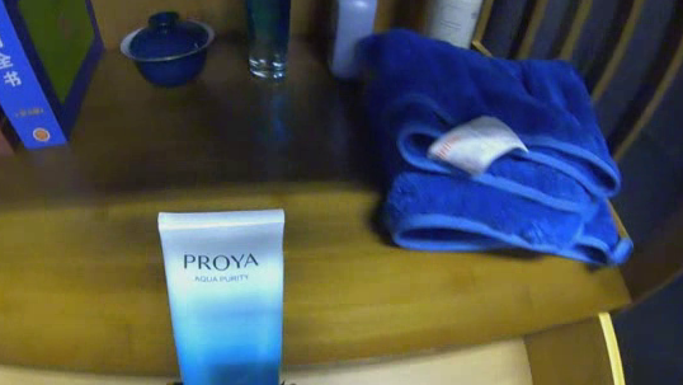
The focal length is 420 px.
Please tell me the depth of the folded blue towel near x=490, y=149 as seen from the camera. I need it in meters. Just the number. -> 0.20
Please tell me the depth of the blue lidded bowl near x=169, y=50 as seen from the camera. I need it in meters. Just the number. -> 0.28
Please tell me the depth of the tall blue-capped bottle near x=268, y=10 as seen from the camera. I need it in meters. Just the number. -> 0.28
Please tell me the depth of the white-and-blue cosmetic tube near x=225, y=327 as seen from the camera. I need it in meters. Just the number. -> 0.11
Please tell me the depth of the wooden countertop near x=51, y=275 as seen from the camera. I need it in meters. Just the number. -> 0.19
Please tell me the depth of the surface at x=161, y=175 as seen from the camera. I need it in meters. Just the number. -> 0.25
